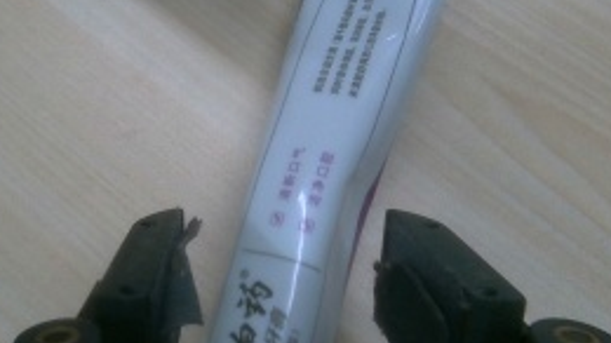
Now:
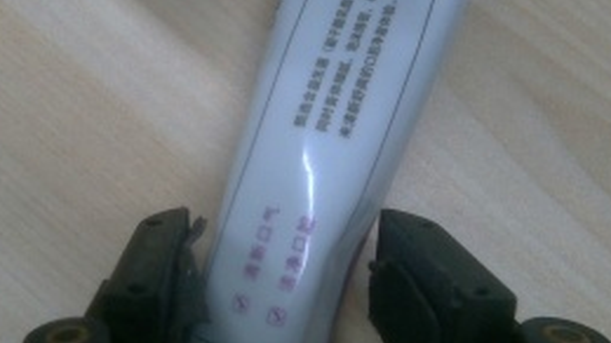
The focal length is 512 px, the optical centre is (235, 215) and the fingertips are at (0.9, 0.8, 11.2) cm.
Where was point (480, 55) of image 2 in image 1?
[454, 61]
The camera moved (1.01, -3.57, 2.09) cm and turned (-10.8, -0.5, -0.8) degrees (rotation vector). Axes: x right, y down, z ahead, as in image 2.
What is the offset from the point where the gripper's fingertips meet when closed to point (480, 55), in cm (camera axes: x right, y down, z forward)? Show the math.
Same point in image 1: (454, 61)
Lens distortion: small
Corrected for the turn = (454, 61) rotated by (10.8, 0.5, 0.8) degrees = (480, -49)
Shift in y = -49 - 55 = -104 px
Pixels from centre = -49 - 215 = -264 px
Depth = (focal length × move down - pixels from centre × move ahead) / shift = (512 × (-3.57) - (-264) × 2.09) / (-104) = (-1827.84 - (-551.76)) / (-104) = -1276.08 / (-104) = 12.3 cm
Right of the camera = (x - centre x) × depth / focal length = (480 - 235) × 12.3 / 512 = 5.9 cm
Down from the camera = (y - centre y) × depth / focal length = (55 - 215) × 12.3 / 512 = -3.8 cm
From the fingertips = (right, down, depth) - fingertips = (5.9, -3.8, 12.3) - (0.9, 0.8, 11.2) = (5.0, -4.6, 1.1) cm
If I closed now, would that point be between the fingertips? no
